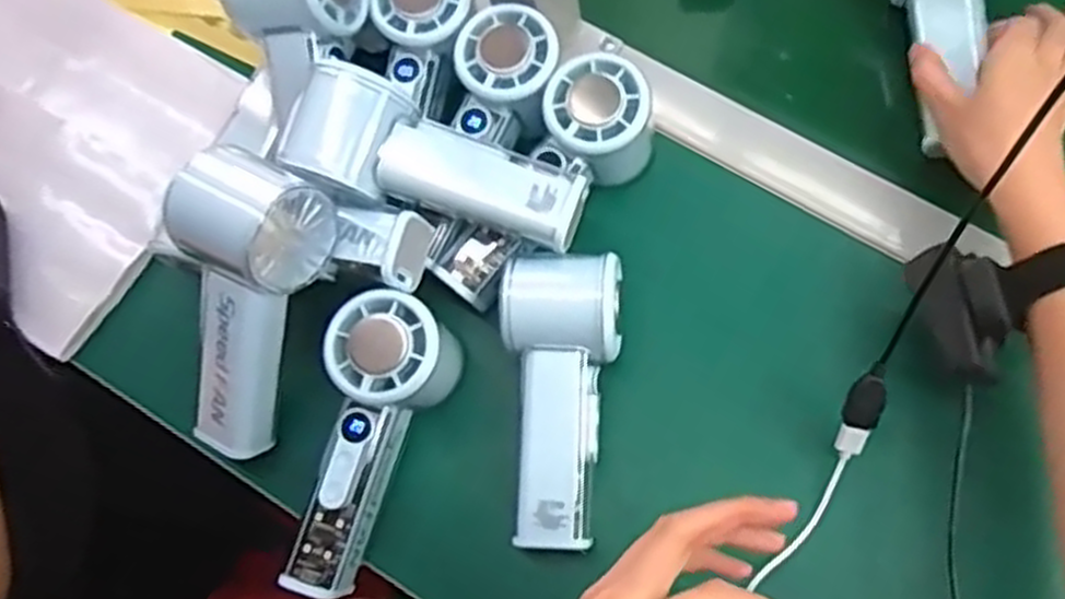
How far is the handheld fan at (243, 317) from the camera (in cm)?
41.8
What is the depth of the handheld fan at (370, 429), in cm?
43.8
